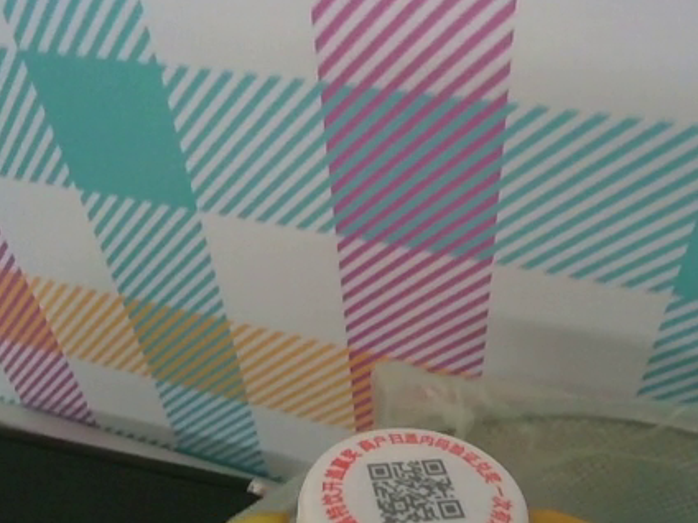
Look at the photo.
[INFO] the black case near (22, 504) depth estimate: 0.454 meters
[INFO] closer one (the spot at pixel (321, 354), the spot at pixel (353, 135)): the spot at pixel (353, 135)
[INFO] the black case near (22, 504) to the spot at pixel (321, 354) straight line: 0.238 meters
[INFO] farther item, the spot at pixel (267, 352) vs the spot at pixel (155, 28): the spot at pixel (267, 352)
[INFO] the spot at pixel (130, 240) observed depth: 0.427 meters
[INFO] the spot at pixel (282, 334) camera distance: 0.428 meters
